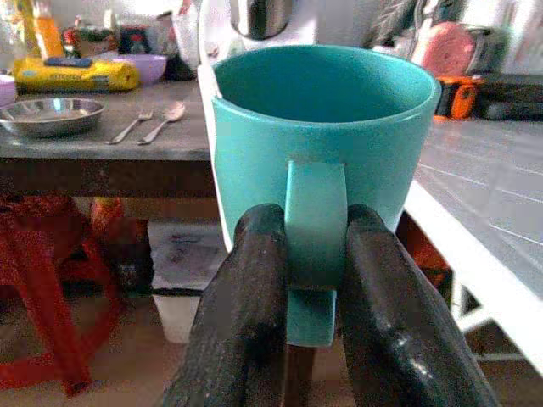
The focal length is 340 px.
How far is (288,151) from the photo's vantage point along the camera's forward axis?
3.64 inches

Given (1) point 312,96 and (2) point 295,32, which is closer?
(1) point 312,96

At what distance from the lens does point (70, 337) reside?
0.83 m

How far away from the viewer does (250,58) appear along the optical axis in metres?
0.15

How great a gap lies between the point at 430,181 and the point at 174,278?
0.69 metres

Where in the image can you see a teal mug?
[317, 114]

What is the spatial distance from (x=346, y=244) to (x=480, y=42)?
0.88m

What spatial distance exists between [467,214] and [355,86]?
259mm

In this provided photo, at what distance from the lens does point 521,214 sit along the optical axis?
35.1 centimetres

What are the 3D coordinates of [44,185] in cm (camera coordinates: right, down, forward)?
(-32.9, -2.0, 50.0)

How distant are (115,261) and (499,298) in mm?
1046

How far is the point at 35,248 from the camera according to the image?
724 mm

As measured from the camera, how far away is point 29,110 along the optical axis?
1.794 feet

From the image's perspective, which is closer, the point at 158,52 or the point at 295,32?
the point at 295,32

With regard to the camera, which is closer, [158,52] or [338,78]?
[338,78]

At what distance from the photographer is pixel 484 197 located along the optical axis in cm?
38.4

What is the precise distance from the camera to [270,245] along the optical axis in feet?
0.24

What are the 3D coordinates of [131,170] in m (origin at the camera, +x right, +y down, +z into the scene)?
(-0.198, -0.041, 0.489)
